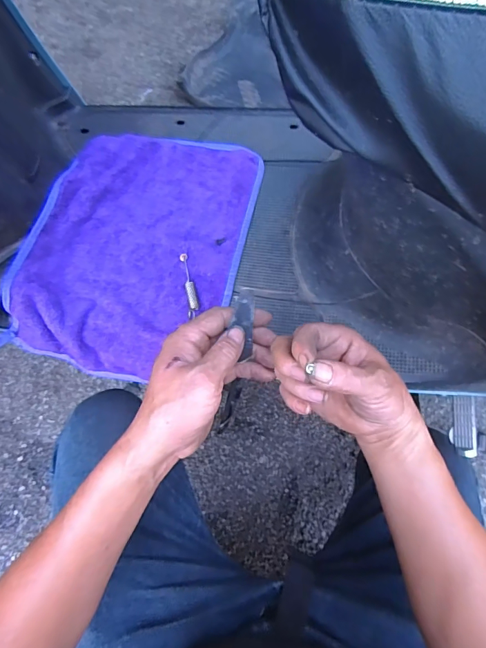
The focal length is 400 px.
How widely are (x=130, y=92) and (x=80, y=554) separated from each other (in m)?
1.06

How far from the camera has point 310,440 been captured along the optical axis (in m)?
0.78

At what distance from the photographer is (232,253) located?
520 millimetres

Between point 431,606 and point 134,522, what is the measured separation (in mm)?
244

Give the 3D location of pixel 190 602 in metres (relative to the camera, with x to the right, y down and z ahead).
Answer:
(-0.055, 0.291, 0.414)

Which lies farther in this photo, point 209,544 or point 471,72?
point 209,544

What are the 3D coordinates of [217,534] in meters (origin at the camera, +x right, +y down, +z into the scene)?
(-0.048, 0.388, 0.730)

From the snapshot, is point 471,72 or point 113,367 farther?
point 113,367

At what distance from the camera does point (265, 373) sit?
1.169ft

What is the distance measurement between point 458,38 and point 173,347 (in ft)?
0.79

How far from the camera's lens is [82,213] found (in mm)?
541

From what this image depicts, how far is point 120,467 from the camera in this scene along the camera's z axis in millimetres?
281

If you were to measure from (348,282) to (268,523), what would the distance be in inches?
20.15

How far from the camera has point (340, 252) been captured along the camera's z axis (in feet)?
1.52

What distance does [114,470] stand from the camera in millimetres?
282

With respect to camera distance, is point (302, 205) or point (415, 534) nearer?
point (415, 534)

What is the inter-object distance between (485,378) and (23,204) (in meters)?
0.56

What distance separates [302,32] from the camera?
0.24 m

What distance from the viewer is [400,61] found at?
18.8 centimetres

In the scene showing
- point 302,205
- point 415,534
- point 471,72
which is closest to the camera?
point 471,72

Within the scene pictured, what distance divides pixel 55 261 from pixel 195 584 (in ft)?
1.41

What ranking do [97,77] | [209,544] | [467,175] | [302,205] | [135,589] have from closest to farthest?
[467,175] < [135,589] < [209,544] < [302,205] < [97,77]

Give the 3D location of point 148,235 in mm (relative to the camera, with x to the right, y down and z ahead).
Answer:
(-128, -120, 535)
